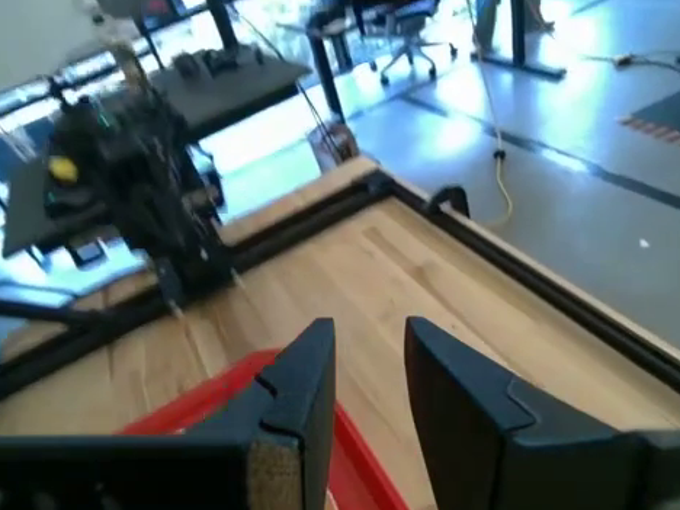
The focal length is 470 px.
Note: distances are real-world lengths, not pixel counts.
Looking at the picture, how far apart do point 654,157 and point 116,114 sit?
2.317 m

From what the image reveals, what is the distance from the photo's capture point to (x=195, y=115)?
107.6cm

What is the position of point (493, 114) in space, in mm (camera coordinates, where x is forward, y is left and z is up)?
(2856, -922, 850)

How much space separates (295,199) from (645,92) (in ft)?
8.322

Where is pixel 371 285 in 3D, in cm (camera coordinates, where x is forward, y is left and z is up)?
(69.0, -4.5, -4.5)

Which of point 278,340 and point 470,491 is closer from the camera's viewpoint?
point 470,491

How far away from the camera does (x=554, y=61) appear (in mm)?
3172

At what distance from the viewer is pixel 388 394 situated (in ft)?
1.779

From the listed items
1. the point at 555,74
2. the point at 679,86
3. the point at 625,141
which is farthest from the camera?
the point at 555,74

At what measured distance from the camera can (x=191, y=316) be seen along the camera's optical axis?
0.740 meters

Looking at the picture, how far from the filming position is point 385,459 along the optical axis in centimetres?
48.3

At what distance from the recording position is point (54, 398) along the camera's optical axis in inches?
26.53

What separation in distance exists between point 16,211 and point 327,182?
0.784m

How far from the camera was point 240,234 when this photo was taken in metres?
0.883

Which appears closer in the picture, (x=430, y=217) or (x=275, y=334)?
(x=275, y=334)

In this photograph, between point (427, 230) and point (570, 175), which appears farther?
point (570, 175)

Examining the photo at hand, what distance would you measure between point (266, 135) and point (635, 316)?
8.527 feet

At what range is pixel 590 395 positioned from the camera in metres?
0.480

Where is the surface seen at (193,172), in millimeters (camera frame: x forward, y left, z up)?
(566, 177, 100)

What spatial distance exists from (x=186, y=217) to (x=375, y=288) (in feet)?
0.929

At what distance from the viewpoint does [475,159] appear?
2.516 metres

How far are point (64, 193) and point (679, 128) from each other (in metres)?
2.573

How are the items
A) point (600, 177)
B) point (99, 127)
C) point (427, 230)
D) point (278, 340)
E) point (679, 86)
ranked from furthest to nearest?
point (679, 86), point (600, 177), point (427, 230), point (278, 340), point (99, 127)
